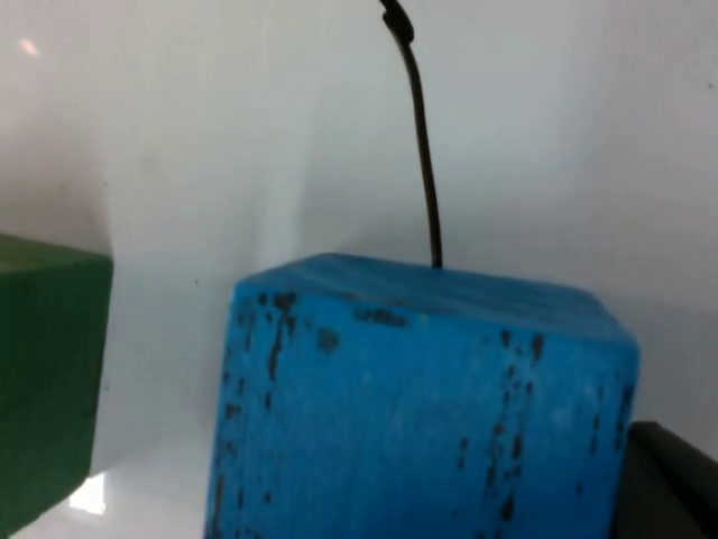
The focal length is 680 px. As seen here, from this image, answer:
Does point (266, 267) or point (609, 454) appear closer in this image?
point (609, 454)

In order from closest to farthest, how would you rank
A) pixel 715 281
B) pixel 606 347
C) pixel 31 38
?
pixel 606 347, pixel 715 281, pixel 31 38

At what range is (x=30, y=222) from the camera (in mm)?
144

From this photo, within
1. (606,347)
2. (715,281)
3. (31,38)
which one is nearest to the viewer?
(606,347)

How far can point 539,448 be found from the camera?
0.272 ft

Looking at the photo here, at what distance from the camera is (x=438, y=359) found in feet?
0.27

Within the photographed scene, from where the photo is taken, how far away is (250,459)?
0.09m

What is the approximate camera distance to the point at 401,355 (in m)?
0.08

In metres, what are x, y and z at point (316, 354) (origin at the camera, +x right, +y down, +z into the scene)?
(-0.005, 0.008, 0.085)

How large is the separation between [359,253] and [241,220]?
25 mm

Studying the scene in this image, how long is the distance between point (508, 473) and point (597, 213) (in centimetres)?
5.8

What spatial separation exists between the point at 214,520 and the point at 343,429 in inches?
0.87

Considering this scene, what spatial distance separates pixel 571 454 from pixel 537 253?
51 mm

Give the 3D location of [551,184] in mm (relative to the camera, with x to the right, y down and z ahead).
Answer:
(35, -19, 124)

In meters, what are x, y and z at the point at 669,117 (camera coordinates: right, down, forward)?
(0.054, -0.030, 0.119)

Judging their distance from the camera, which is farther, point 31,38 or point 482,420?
point 31,38

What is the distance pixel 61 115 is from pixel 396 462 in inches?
4.07

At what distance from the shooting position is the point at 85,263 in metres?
0.13

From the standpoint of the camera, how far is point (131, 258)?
0.14 m

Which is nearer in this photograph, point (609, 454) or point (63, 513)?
point (609, 454)

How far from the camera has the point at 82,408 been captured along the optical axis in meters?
0.14

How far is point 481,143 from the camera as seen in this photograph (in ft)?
0.41
